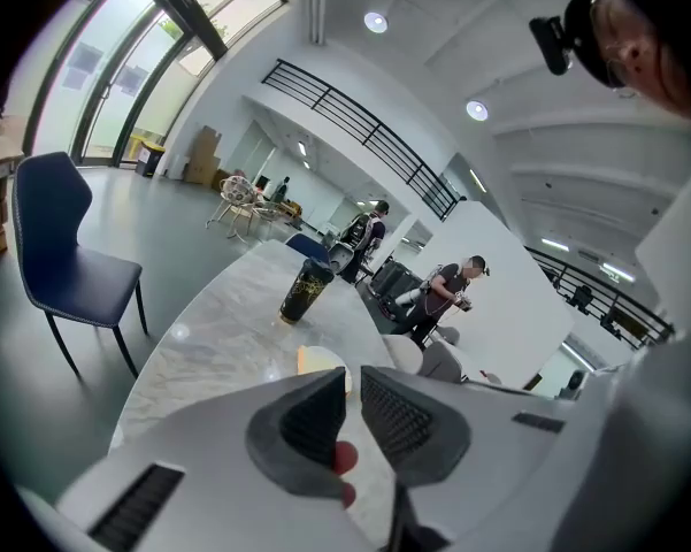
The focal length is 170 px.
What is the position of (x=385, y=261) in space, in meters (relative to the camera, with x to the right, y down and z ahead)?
(1.078, -0.390, 4.575)

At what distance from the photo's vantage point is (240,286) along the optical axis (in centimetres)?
46.5

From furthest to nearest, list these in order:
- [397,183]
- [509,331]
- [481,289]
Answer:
[397,183]
[481,289]
[509,331]

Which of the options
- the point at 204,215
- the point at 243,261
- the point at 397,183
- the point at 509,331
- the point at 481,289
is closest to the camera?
the point at 243,261

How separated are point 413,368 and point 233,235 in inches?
111.83

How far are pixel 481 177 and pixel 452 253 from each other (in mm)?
2836

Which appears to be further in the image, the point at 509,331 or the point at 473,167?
the point at 473,167

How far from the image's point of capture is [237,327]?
0.346 meters

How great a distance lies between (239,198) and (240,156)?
389.4 cm

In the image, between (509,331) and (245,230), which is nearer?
(509,331)

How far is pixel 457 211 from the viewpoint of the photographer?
394.1 cm

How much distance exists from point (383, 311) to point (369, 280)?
1.308 meters

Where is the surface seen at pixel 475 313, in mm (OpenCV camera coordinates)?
(2231, 633, 2520)

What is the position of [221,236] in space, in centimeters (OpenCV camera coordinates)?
(-175.0, -56.9, 214.0)

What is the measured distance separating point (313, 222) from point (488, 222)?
5614mm

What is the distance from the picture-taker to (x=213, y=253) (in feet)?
5.761

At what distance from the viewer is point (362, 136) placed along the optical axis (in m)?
3.471

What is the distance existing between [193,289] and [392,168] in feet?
14.589

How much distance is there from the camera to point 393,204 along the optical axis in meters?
4.487

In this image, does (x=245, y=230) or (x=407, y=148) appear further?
(x=407, y=148)

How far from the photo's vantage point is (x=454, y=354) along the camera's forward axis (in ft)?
3.460

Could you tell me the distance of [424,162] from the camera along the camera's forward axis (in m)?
3.788

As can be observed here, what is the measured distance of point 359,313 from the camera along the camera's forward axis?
2.810 feet
